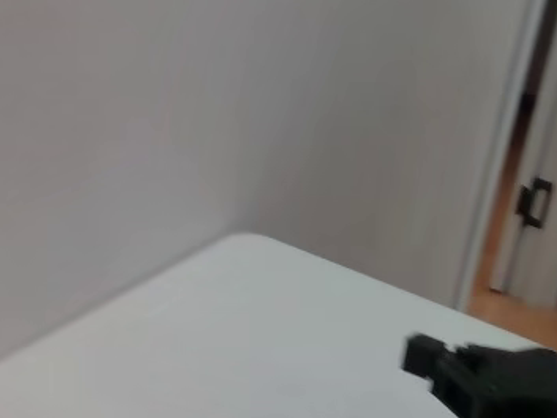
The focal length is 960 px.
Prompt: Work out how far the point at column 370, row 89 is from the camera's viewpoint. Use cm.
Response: 89 centimeters.

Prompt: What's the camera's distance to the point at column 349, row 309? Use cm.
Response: 70 centimeters.

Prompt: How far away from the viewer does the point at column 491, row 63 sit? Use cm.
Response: 116 centimeters.

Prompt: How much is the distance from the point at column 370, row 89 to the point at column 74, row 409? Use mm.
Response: 451 millimeters.

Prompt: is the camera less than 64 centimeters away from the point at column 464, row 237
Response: No.

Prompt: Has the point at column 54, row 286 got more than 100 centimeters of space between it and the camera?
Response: No.

